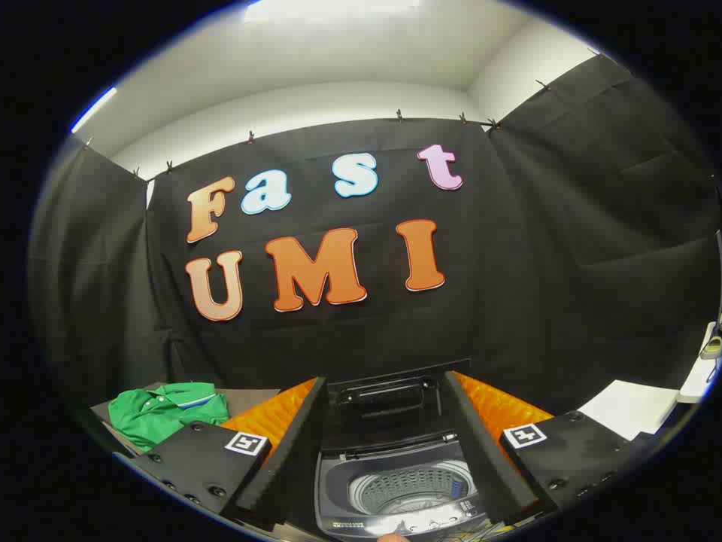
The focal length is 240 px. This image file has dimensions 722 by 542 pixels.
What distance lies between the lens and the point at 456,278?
0.999m

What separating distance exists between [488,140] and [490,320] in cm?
116.2

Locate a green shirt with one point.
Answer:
(162, 412)

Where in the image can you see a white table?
(629, 406)

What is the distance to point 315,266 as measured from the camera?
3.200 ft

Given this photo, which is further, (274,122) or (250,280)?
(274,122)

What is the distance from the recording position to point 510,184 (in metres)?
1.021

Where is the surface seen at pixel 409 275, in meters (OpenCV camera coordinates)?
(0.200, 0.023, 0.992)

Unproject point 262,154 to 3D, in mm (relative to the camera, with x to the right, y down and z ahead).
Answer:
(-521, -678, 1029)

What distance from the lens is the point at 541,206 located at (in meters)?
0.893

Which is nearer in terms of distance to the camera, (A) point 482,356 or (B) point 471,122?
(A) point 482,356

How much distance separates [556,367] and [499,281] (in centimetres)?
65.7

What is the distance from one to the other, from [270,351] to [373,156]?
1.119 meters

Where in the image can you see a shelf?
(696, 384)

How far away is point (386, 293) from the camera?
98.2 cm

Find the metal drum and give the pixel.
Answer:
(414, 488)

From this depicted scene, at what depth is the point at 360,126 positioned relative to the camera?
1079mm

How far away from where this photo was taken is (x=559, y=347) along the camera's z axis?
84.1 centimetres

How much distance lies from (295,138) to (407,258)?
91.7 centimetres

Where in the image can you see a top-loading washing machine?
[347, 482]

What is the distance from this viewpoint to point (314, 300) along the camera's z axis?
962mm
